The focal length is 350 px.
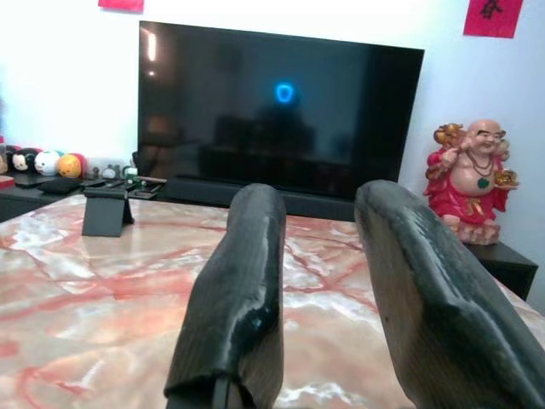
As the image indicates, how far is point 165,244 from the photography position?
1.994 ft

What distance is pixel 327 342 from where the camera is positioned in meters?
0.367

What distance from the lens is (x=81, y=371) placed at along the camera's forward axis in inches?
10.78

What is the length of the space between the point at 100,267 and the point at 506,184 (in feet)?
4.023

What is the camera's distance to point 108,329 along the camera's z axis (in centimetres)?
33.5

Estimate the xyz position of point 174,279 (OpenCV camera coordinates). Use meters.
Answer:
(-0.135, 0.109, 0.475)

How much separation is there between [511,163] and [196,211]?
1.158m

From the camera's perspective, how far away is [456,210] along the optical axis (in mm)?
1166

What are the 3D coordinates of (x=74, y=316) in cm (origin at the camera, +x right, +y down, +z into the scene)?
(-20.1, 11.8, 34.9)

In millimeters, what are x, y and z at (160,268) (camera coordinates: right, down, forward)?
(-163, 100, 503)

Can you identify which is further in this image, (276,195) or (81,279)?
(81,279)

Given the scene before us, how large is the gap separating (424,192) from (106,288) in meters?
1.171

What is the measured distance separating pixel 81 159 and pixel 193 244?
0.854 metres

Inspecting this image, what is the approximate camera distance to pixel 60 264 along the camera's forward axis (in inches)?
18.17

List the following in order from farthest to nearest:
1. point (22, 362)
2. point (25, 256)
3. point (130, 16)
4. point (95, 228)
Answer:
point (130, 16)
point (95, 228)
point (25, 256)
point (22, 362)

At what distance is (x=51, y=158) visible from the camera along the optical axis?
119.3 cm

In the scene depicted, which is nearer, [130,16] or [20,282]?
[20,282]

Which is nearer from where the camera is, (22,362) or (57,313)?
(22,362)

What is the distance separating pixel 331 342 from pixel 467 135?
3.504 ft

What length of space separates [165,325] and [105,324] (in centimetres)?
5.8

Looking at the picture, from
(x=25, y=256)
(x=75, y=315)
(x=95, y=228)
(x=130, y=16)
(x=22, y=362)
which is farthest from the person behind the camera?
(x=130, y=16)

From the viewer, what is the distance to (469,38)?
115.9 cm

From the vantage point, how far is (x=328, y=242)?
694 millimetres
